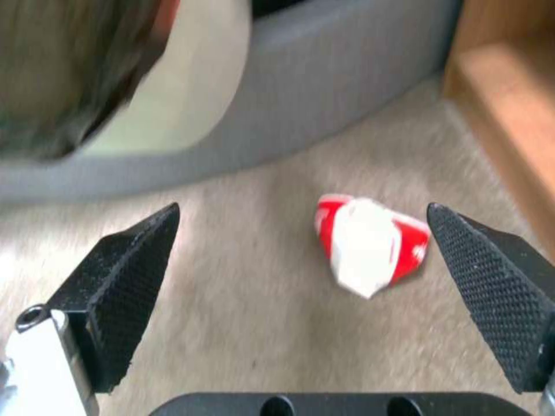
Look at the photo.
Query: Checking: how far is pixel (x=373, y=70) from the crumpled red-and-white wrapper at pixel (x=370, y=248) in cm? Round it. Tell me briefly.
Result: The distance of pixel (x=373, y=70) from the crumpled red-and-white wrapper at pixel (x=370, y=248) is about 24 cm.
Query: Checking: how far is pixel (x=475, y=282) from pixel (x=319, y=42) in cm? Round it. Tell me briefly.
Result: The distance of pixel (x=475, y=282) from pixel (x=319, y=42) is about 36 cm.
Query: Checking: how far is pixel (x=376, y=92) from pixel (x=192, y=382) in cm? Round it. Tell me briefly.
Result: The distance of pixel (x=376, y=92) from pixel (x=192, y=382) is about 41 cm.
